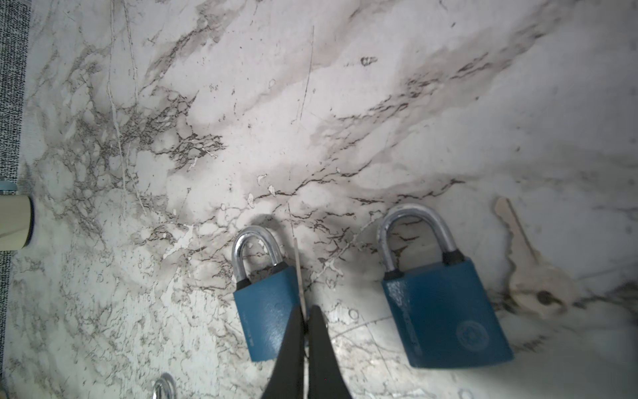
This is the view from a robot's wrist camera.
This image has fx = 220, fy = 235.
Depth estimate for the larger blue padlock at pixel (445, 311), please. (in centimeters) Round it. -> Looks like 9 centimeters.
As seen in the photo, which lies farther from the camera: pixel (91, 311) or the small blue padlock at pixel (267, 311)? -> Pixel (91, 311) is further.
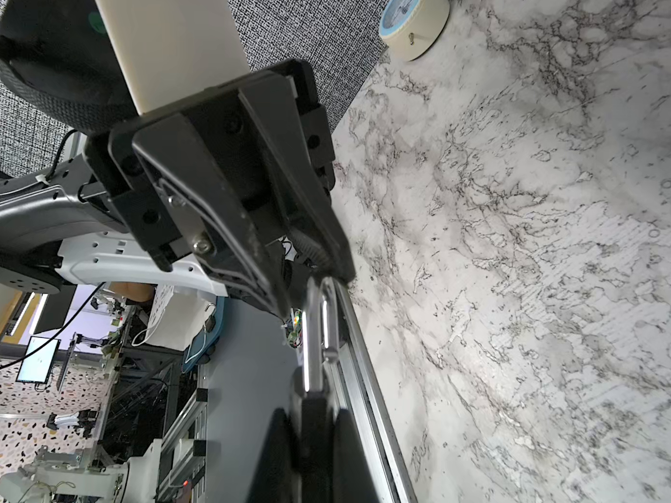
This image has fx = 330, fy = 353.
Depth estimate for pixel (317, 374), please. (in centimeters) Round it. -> Looks like 9 centimeters.
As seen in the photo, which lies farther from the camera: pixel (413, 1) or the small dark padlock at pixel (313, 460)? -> Pixel (413, 1) is further.
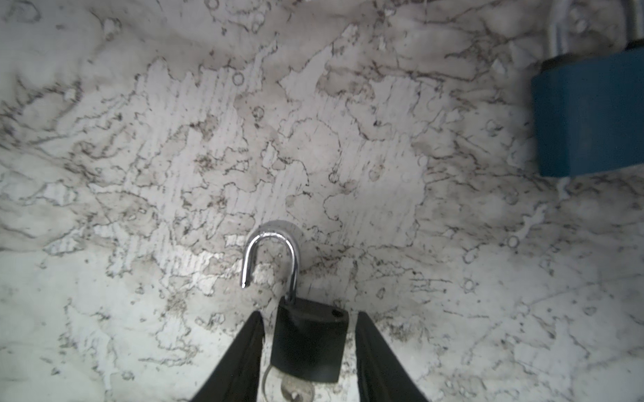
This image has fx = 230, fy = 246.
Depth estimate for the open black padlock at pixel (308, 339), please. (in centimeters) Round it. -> Looks like 10 centimeters.
